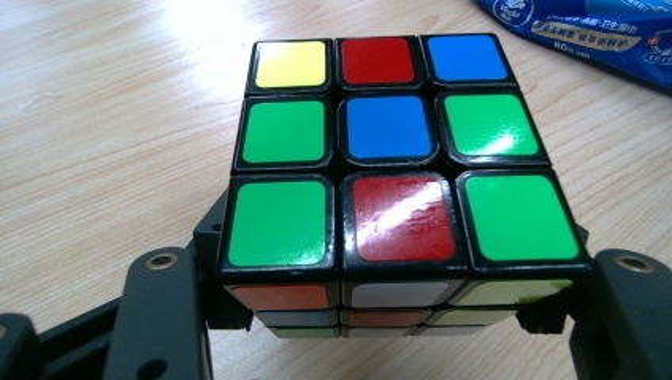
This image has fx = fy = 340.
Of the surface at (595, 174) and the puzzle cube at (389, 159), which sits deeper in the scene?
surface at (595, 174)
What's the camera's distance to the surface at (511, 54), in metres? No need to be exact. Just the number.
0.23
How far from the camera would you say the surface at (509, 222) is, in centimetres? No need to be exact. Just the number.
6
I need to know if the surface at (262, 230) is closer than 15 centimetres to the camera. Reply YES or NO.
YES
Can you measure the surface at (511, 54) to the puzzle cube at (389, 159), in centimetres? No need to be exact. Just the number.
22
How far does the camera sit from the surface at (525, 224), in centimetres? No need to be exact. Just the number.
6
